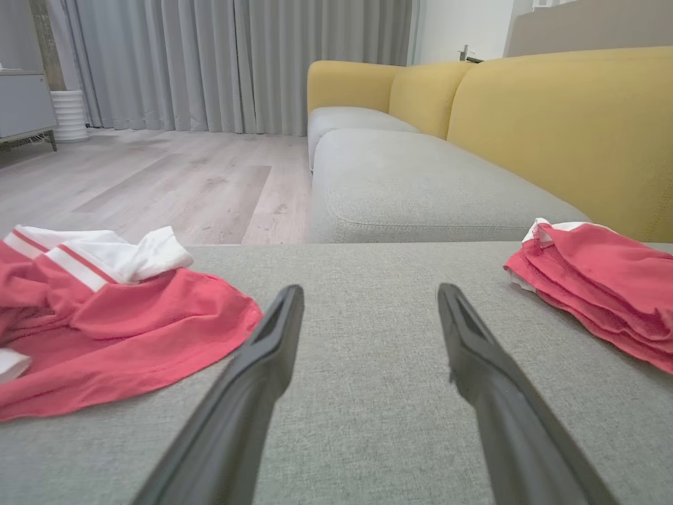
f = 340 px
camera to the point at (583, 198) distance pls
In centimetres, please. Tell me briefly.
It's 74 centimetres away.
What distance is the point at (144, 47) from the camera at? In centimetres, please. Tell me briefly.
Approximately 315 centimetres.
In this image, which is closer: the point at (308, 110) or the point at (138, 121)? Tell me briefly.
The point at (308, 110) sits closer.
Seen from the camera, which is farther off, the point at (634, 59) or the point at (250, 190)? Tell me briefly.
the point at (250, 190)
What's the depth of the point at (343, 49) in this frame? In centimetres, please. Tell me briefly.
Close to 327 centimetres.
